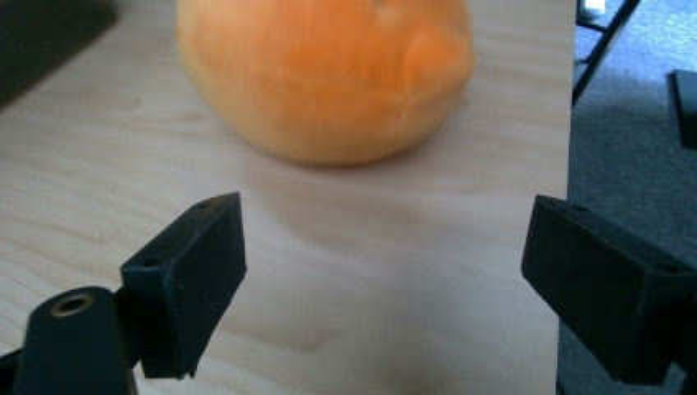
which one closer to camera, the surface at <156, 71> or the surface at <304, 293>? the surface at <304, 293>
the depth at the surface at <431, 229>? No need to be exact. ~18 cm
From the camera, how far is the surface at <97, 46>? No need to be exact. ~28 cm
distance camera the surface at <224, 277>
No need to be exact. ~8 cm
